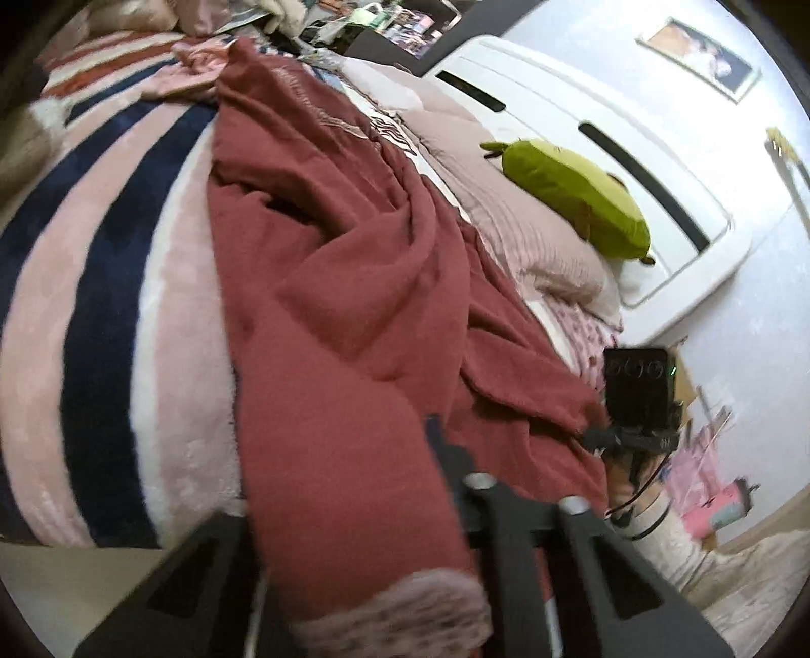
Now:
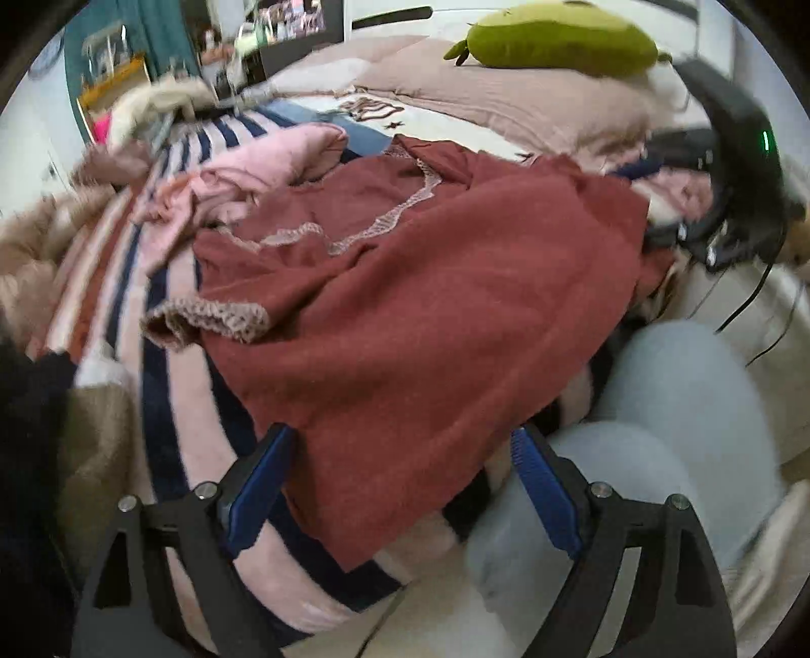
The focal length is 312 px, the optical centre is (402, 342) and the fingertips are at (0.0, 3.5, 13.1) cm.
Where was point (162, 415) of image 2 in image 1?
[58, 192]
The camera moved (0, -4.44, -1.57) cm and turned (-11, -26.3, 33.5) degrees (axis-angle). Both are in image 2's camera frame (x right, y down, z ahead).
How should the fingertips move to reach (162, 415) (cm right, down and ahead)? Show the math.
Same point in image 1: (58, 192)
Lens distortion: too large to triangulate
Depth ≈ 16.2 cm
Right of the camera ≈ -16.5 cm
Down from the camera ≈ 5.0 cm
From the fingertips = (right, down, depth) - fingertips = (-16.5, 5.0, 16.2) - (0.0, 3.5, 13.1) = (-16.5, 1.5, 3.1) cm
Would closing now pinch that exact spot? no
